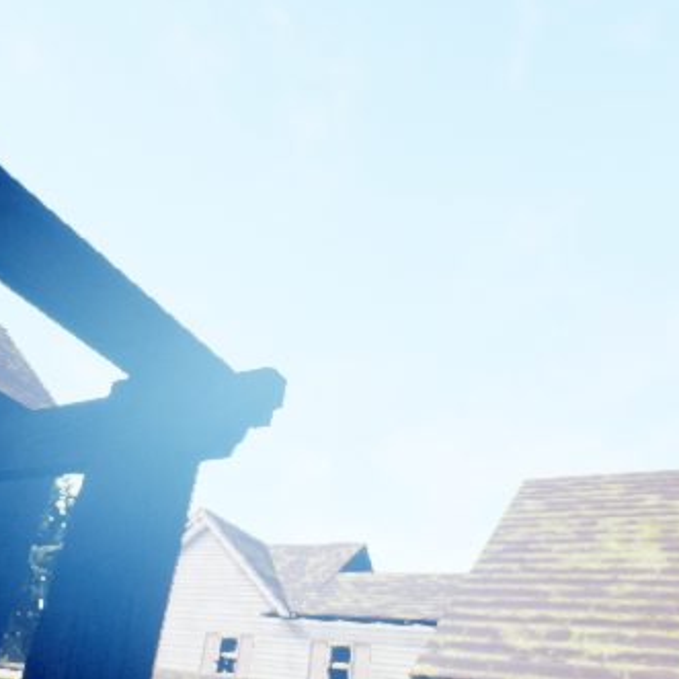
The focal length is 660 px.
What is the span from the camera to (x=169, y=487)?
1270 millimetres

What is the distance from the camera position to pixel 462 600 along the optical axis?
8552 mm

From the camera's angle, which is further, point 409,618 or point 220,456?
point 409,618

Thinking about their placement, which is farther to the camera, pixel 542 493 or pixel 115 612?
pixel 542 493

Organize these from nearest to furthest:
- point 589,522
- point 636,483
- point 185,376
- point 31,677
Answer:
point 31,677 → point 185,376 → point 589,522 → point 636,483

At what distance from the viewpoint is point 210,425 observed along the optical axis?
4.15ft

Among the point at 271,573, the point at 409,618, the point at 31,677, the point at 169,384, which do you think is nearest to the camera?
the point at 31,677

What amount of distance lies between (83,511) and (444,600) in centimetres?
2427

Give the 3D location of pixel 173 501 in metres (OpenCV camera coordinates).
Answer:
(-0.34, 0.33, 1.27)

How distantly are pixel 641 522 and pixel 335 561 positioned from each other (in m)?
20.7

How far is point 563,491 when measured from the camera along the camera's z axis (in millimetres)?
12242

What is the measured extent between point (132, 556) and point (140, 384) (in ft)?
1.20

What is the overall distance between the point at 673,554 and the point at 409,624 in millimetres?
15441

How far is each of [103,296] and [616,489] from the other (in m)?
12.1

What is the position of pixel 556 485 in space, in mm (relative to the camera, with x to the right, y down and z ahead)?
(4026, 2799, 12664)

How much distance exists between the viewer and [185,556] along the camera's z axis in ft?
93.3

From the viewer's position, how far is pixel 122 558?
1124 mm

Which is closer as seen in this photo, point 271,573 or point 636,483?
point 636,483

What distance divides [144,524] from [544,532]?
1024cm

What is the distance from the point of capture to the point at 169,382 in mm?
1329

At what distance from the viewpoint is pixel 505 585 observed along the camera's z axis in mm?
8767

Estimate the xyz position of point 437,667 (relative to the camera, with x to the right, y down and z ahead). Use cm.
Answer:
(105, 359, 704)

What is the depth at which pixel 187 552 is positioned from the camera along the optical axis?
2851 centimetres
